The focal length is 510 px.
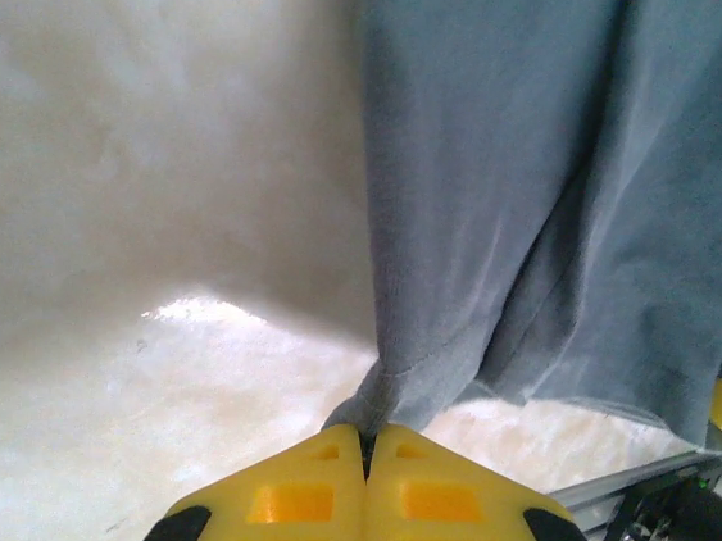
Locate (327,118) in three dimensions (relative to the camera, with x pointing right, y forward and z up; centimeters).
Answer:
(-0.8, 11.8, 3.6)

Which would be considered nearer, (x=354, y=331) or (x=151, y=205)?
(x=151, y=205)

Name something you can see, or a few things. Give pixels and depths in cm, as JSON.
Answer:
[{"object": "t-shirt", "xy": [539, 150], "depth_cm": 15.9}]

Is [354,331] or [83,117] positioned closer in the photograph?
[83,117]

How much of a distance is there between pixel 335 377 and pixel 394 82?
8.4cm

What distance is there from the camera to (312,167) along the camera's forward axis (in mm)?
121

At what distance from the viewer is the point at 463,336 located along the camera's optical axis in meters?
0.161

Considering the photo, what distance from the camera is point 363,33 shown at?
0.114m

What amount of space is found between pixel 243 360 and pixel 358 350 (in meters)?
0.037

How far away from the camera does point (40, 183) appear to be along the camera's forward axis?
3.56 inches

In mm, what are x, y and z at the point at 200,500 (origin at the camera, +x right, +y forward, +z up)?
(-21, 65, -30)

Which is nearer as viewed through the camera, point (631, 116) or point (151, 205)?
point (151, 205)

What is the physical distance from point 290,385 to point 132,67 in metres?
0.088

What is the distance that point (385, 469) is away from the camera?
0.240 feet

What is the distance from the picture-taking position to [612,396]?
0.742 feet

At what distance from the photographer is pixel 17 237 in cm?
9.2

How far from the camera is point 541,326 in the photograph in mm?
175
